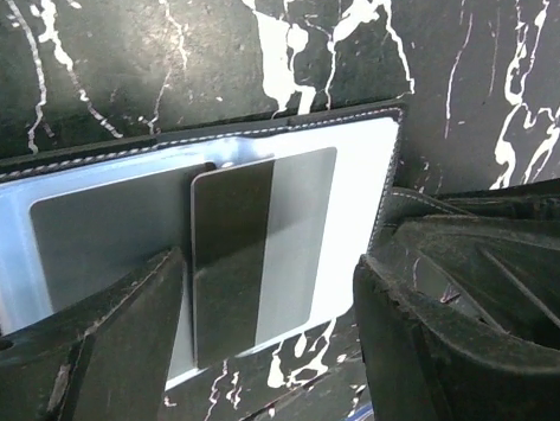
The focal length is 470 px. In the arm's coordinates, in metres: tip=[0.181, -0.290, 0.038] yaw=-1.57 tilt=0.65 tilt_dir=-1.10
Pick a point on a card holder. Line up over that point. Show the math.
Card holder: pixel (36, 233)
Where the gripper would land: (240, 237)
Gap right in the image ≈ -0.060 m
Gap up in the image ≈ 0.025 m
Image right, in the arm's axes = (cos(yaw), sin(yaw)) = (cos(-1.57), sin(-1.57)) = (0.001, -1.000)
Image up, in the arm's axes = (-sin(yaw), cos(yaw)) = (1.000, 0.001)
Move = gap right × image right + gap up × image up = -0.060 × (0.001, -1.000) + 0.025 × (1.000, 0.001) = (0.025, 0.060) m
Target = tip + move = (0.181, -0.290) + (0.025, 0.060) = (0.206, -0.230) m
Length of the move = √(0.025² + 0.060²) = 0.065 m
Lined up before the move (within 0.02 m)? 0.065 ≥ 0.02, so no
